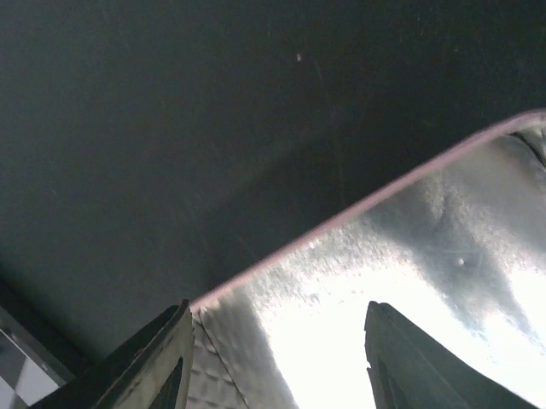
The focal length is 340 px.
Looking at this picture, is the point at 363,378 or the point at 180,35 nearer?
the point at 363,378

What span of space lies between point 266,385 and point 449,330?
0.092 metres

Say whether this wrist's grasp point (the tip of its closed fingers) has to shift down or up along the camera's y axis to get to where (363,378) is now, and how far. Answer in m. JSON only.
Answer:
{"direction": "down", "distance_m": 0.046}

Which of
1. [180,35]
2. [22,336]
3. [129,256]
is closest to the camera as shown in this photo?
[180,35]

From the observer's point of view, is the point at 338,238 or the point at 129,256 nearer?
the point at 338,238

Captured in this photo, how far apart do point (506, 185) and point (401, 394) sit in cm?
9.2

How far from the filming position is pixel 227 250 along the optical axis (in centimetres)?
17.5

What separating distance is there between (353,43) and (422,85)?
0.114 feet

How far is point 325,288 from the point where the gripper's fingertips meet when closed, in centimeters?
6.3

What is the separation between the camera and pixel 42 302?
23.3cm

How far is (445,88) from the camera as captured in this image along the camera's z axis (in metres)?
0.133

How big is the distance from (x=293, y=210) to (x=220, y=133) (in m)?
0.055

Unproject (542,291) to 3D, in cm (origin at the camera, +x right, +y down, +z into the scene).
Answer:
(10.2, 3.2, 12.4)

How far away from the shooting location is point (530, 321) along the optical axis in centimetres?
12.6

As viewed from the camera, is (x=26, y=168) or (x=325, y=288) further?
(x=26, y=168)

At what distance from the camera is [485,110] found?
0.421 feet

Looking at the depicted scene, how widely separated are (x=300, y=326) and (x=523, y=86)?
0.445 feet

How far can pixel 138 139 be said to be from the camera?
0.190 metres

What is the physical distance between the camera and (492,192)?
0.417ft

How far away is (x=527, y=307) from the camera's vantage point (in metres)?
0.126

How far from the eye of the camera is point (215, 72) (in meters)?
0.169

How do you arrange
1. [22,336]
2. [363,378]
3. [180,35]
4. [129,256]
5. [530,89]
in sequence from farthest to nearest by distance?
[22,336], [129,256], [180,35], [363,378], [530,89]

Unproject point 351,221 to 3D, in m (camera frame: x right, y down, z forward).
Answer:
(0.037, 0.007, 0.149)

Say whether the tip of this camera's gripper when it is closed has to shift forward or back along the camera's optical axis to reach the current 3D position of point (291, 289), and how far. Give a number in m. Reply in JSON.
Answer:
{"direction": "forward", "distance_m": 0.065}

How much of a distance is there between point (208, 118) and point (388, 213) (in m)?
0.100

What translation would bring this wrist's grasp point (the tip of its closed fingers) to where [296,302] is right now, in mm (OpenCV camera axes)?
(10, 13, 65)

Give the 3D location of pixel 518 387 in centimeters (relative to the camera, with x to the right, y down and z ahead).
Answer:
(9.7, 7.1, 13.0)
